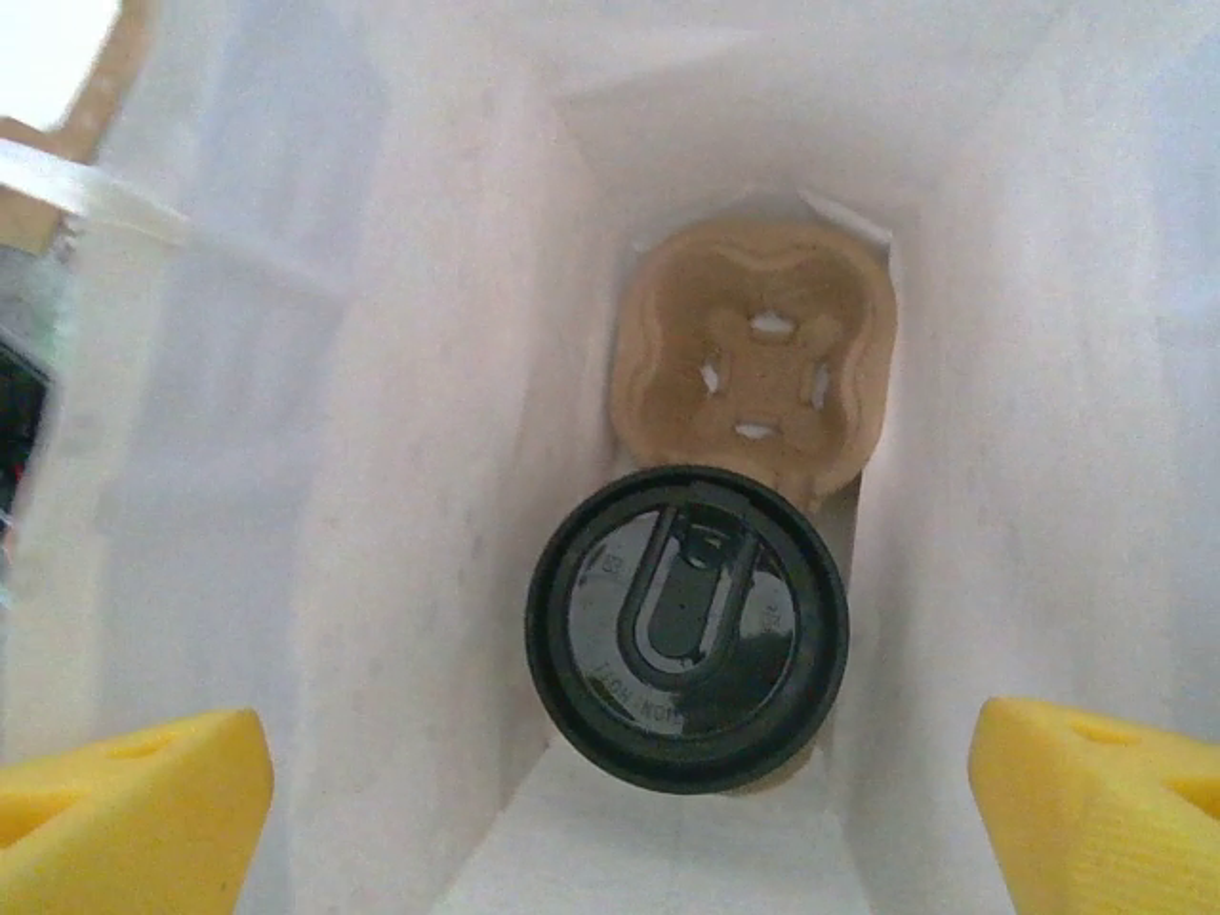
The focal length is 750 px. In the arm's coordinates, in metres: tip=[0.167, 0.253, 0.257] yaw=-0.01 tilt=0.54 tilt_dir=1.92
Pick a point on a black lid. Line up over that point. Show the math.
Black lid: pixel (689, 610)
Going straight down, the gripper lands at: (701, 616)
Offset right in the image ≈ -0.003 m
Offset up in the image ≈ 0.001 m
Image right, in the arm's axes = (cos(yaw), sin(yaw)) = (cos(-0.01), sin(-0.01)) = (1.000, -0.010)
Image up, in the arm's axes = (-sin(yaw), cos(yaw)) = (0.010, 1.000)
Move = offset right * image right + offset up * image up = -0.003 * (1.000, -0.010) + 0.001 * (0.010, 1.000) = (-0.003, 0.001) m
Goal = tip + move = (0.167, 0.253) + (-0.003, 0.001) = (0.164, 0.254) m
Length of the move = sqrt((-0.003)^2 + 0.001^2) = 0.003 m
Lined up to begin with (within 0.02 m)? 0.003 < 0.02, so yes
